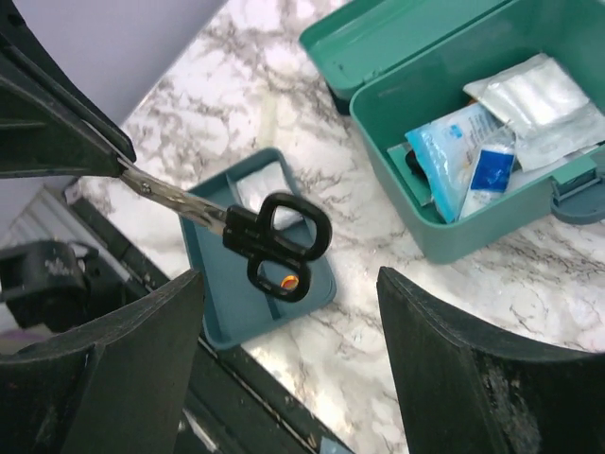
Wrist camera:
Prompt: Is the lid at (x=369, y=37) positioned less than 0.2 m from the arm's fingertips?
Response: No

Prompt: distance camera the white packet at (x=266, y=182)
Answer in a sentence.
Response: Looking through the camera, the white packet at (x=266, y=182) is about 0.485 m away.

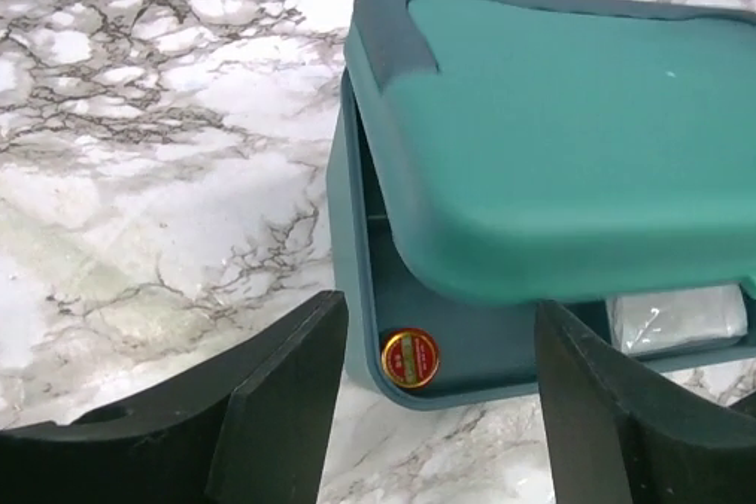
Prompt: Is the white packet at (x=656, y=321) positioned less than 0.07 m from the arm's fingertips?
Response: No

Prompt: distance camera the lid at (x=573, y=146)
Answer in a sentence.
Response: Looking through the camera, the lid at (x=573, y=146) is about 0.171 m away.

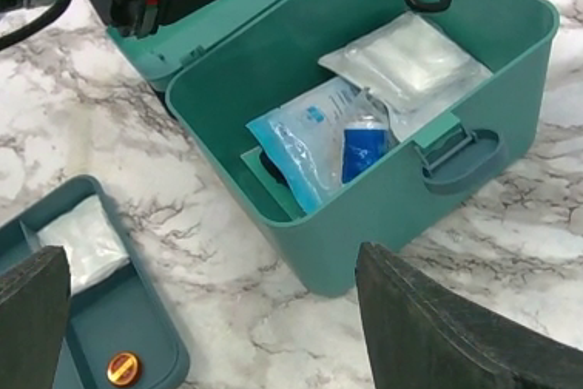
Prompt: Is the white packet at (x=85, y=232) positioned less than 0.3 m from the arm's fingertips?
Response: No

